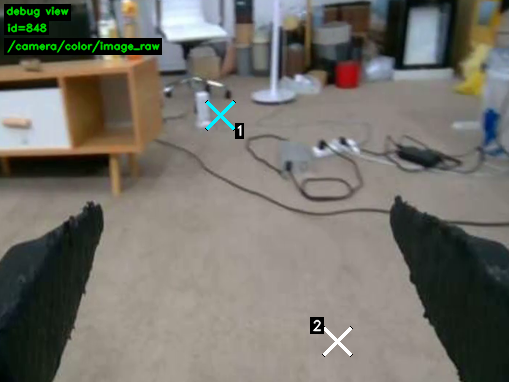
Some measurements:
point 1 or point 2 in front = Point 2.
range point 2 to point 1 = 1.8 meters.
